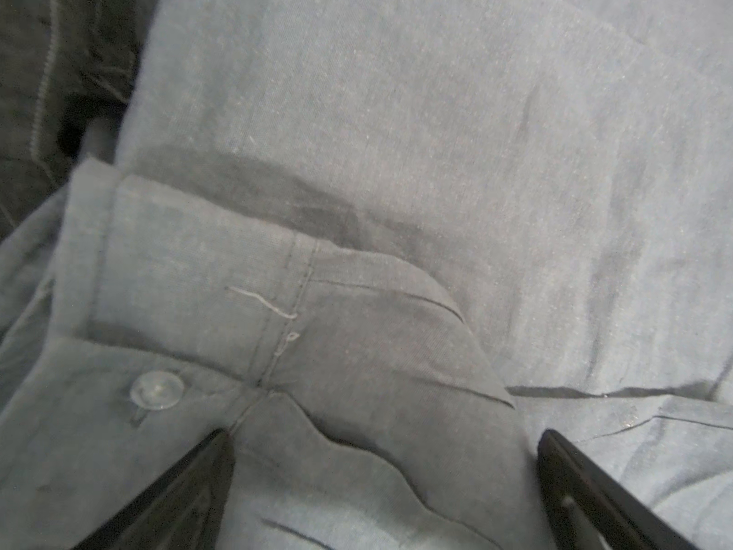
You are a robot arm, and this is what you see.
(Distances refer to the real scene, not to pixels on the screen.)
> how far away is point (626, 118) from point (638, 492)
approximately 15.2 cm
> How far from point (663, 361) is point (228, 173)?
approximately 19.1 cm
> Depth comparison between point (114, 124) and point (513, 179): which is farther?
point (513, 179)
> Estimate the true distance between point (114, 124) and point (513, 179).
approximately 13.3 cm
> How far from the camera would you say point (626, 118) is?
approximately 13.0 cm
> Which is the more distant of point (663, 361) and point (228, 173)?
point (663, 361)
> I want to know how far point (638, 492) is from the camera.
approximately 12.4 cm
